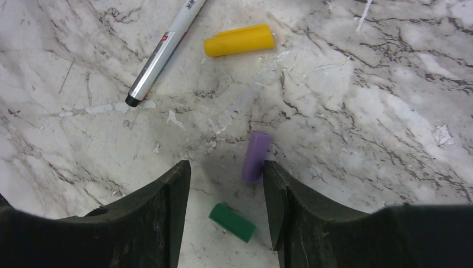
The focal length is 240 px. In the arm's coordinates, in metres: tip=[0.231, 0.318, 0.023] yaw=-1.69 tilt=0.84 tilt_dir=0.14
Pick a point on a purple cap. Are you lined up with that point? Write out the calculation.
Purple cap: pixel (260, 139)
Spot straight below the gripper: (232, 162)
Gap right in the image ≈ 0.019 m
Gap up in the image ≈ 0.016 m
Image right, in the arm's axes = (cos(yaw), sin(yaw)) = (cos(-1.69), sin(-1.69)) = (-0.119, -0.993)
Image up, in the arm's axes = (-sin(yaw), cos(yaw)) = (0.993, -0.119)
Move = gap right × image right + gap up × image up = 0.019 × (-0.119, -0.993) + 0.016 × (0.993, -0.119) = (0.014, -0.021) m
Target = tip + move = (0.231, 0.318) + (0.014, -0.021) = (0.245, 0.297) m
Length of the move = √(0.014² + (-0.021)²) = 0.025 m
Lined up (within 0.02 m)? 0.025 ≥ 0.02, so no
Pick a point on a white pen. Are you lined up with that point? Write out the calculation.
White pen: pixel (153, 68)
Spot straight below the gripper: (232, 162)
Gap right in the image ≈ -0.050 m
Gap up in the image ≈ 0.062 m
Image right, in the arm's axes = (cos(yaw), sin(yaw)) = (cos(-1.69), sin(-1.69)) = (-0.119, -0.993)
Image up, in the arm's axes = (-sin(yaw), cos(yaw)) = (0.993, -0.119)
Move = gap right × image right + gap up × image up = -0.050 × (-0.119, -0.993) + 0.062 × (0.993, -0.119) = (0.068, 0.042) m
Target = tip + move = (0.231, 0.318) + (0.068, 0.042) = (0.299, 0.360) m
Length of the move = √(0.068² + 0.042²) = 0.080 m
Lined up (within 0.02 m)? 0.080 ≥ 0.02, so no
